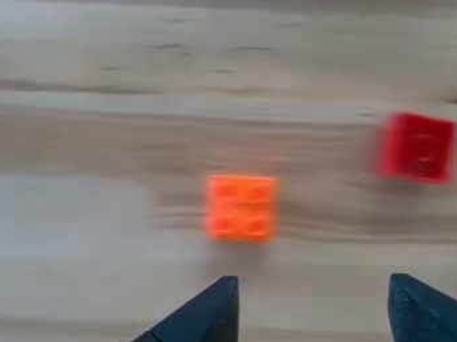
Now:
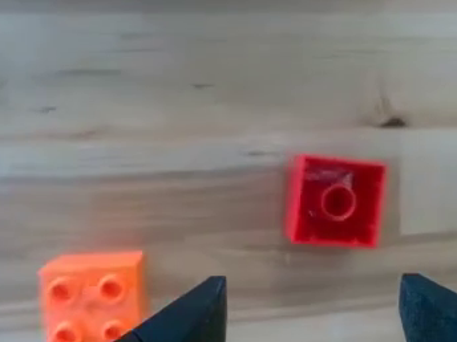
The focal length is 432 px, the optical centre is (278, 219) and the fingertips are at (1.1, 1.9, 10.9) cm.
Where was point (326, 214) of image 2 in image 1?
[413, 159]
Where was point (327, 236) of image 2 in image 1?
[413, 174]
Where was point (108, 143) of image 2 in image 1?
[262, 98]
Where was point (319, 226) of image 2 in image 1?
[407, 168]
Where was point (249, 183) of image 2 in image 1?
[357, 135]
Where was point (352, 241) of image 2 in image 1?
[433, 179]
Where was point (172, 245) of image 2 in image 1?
[298, 175]
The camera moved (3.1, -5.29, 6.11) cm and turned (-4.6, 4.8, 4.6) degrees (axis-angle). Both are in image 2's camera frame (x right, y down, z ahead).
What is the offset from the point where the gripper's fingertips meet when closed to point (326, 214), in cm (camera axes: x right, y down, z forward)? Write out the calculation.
Match in image 1: (413, 159)
Lens distortion: small
With the camera's turn undone = (413, 159) rotated by (4.6, -4.8, -4.6) degrees = (369, 116)
Parallax in y = 116 − 214 = -98 px
Pixels from centre = 116 − 219 = -103 px
Depth = (focal length × move down − pixels from centre × move ahead) / parallax = (432 × (-5.29) − (-103) × 6.11) / (-98) = (-2285.28 − (-629.33)) / (-98) = -1655.95 / (-98) = 16.9 cm
Right of the camera = (x − centre x) × depth / focal length = (326 − 278) × 16.9 / 432 = 1.9 cm
Down from the camera = (y − centre y) × depth / focal length = (214 − 219) × 16.9 / 432 = -0.2 cm
From the fingertips = (right, down, depth) − fingertips = (1.9, -0.2, 16.9) − (1.1, 1.9, 10.9) = (0.8, -2.1, 6.0) cm
Is that point where the fingertips would close? no
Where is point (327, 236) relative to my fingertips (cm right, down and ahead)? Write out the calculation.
Match in image 1: (413, 174)
Lens distortion: small
With the camera's turn undone = (413, 174) rotated by (4.6, -4.8, -4.6) degrees = (370, 131)
Parallax in y = 131 − 236 = -105 px
Pixels from centre = 131 − 219 = -88 px
Depth = (focal length × move down − pixels from centre × move ahead) / parallax = (432 × (-5.29) − (-88) × 6.11) / (-105) = (-2285.28 − (-537.68)) / (-105) = -1747.6 / (-105) = 16.6 cm
Right of the camera = (x − centre x) × depth / focal length = (327 − 278) × 16.6 / 432 = 1.9 cm
Down from the camera = (y − centre y) × depth / focal length = (236 − 219) × 16.6 / 432 = 0.7 cm
From the fingertips = (right, down, depth) − fingertips = (1.9, 0.7, 16.6) − (1.1, 1.9, 10.9) = (0.8, -1.2, 5.7) cm
Is that point where the fingertips would close? no
